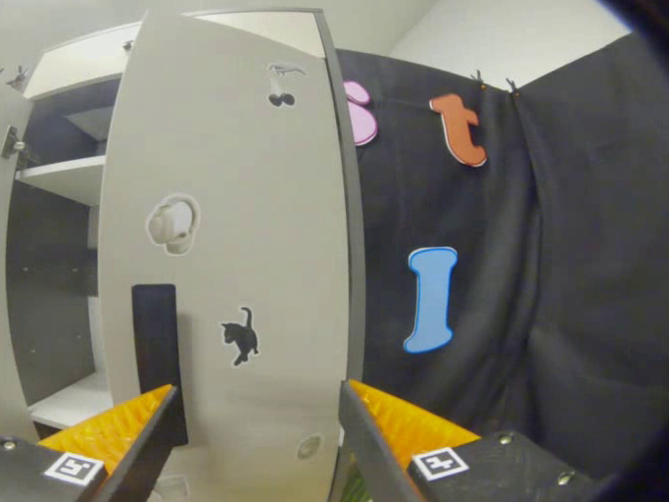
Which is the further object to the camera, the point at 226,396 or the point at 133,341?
the point at 226,396

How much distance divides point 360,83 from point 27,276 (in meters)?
0.941

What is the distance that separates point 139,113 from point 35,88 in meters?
0.371

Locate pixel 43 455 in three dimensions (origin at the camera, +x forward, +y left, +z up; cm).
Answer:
(4.5, 8.4, -7.5)

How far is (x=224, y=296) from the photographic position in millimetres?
252

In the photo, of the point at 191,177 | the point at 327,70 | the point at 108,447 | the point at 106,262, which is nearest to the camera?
the point at 108,447

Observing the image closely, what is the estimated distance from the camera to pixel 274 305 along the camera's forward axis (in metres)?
0.285

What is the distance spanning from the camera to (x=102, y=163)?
0.318m

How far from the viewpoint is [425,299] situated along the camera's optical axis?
78.5cm

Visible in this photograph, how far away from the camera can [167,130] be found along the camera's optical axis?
0.720ft

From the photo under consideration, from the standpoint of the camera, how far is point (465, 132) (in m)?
0.867

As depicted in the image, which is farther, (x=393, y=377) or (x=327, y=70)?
(x=393, y=377)

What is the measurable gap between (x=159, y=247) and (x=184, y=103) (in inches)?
5.93

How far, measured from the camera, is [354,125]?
76.3 cm

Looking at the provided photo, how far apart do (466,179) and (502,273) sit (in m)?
0.321

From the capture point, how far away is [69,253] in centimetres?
43.5

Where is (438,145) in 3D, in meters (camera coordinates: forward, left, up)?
(0.831, -0.313, 0.335)

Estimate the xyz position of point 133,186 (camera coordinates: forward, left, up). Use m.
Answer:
(0.199, 0.149, 0.058)

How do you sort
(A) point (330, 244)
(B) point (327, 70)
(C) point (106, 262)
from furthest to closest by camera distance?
1. (B) point (327, 70)
2. (A) point (330, 244)
3. (C) point (106, 262)

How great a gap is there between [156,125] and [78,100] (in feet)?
1.116

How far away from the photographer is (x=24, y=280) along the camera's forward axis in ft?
0.999

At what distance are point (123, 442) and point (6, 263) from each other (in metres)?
0.430

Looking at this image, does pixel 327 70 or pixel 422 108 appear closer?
pixel 327 70
